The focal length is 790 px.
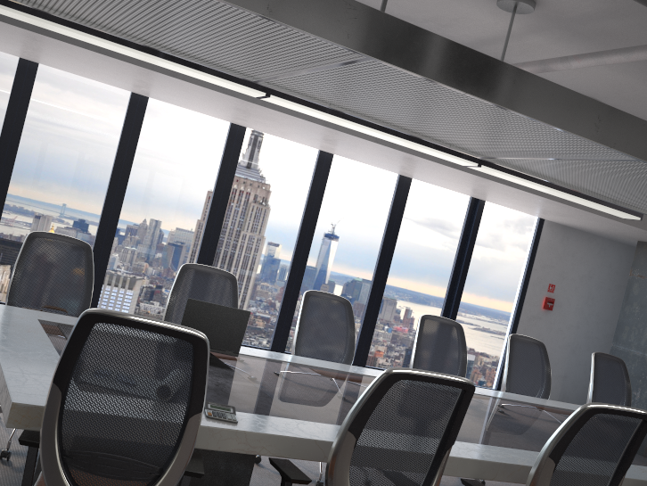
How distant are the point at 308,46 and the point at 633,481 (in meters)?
2.61

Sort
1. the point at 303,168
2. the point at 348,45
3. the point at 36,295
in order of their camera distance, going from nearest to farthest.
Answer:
the point at 348,45 → the point at 36,295 → the point at 303,168

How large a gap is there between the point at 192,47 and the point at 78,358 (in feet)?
6.95

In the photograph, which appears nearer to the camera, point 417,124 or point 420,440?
point 420,440

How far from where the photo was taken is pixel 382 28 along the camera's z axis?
3.28m

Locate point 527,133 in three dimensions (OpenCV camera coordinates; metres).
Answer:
(1.06, -0.57, 4.14)

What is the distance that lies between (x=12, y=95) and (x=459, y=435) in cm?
593

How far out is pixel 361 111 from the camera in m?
4.70

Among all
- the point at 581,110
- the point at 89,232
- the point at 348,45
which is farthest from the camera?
the point at 89,232

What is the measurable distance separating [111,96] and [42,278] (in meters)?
4.03

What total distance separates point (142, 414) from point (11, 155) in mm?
6091

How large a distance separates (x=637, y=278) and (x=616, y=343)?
895mm

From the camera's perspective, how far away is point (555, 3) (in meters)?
5.09

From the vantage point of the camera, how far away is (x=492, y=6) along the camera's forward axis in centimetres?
543

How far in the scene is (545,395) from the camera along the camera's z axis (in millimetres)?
6478

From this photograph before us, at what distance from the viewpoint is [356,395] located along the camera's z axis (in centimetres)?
428

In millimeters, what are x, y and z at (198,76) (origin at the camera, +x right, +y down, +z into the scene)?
(-900, -1197, 5664)

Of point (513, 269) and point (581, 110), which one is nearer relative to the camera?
point (581, 110)

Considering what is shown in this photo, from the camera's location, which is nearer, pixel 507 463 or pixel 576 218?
pixel 507 463

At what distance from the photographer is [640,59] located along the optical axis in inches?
199

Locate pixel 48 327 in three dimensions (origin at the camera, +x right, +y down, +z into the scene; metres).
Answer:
(-1.40, 0.43, 4.00)

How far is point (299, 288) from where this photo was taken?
9449 millimetres

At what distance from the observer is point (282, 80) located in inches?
171
